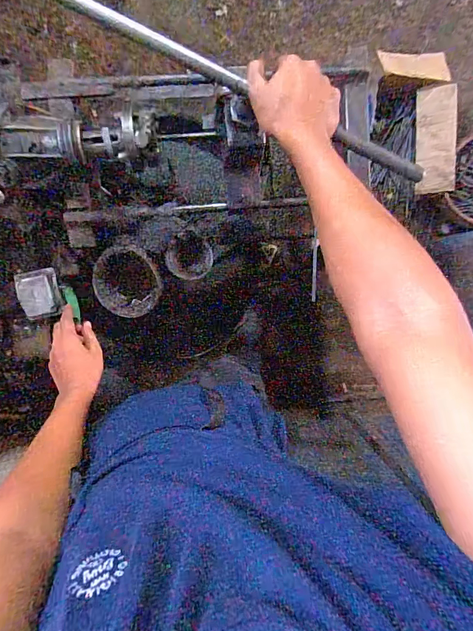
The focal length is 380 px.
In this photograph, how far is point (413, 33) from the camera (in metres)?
1.420

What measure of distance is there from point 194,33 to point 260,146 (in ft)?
3.328

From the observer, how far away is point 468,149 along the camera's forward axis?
127.3 centimetres

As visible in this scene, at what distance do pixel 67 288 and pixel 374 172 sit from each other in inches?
43.94

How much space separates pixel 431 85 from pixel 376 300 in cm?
126.3

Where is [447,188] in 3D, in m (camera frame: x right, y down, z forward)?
(0.707, -0.427, 1.262)

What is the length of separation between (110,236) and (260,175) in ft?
0.899

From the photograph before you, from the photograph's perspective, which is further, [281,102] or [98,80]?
[98,80]

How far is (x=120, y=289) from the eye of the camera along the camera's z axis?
678mm

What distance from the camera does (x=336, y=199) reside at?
0.352m

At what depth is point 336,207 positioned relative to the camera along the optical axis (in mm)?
349

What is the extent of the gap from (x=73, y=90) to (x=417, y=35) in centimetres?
143.0

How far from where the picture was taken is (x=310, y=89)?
419 mm

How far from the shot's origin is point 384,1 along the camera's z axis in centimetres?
137.8

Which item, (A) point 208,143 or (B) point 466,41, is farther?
(B) point 466,41

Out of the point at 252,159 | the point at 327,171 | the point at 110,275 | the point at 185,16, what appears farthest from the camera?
the point at 185,16

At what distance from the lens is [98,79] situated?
0.606 meters

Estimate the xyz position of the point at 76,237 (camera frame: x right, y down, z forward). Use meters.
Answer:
(-0.272, -0.133, 0.641)

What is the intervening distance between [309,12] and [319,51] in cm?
12.6

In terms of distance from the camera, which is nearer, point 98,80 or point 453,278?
point 98,80

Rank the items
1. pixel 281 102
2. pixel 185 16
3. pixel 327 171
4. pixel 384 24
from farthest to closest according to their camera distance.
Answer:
1. pixel 384 24
2. pixel 185 16
3. pixel 281 102
4. pixel 327 171

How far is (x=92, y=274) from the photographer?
66.4 centimetres

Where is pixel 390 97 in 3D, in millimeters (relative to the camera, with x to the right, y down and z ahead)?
(527, -749, 1292)
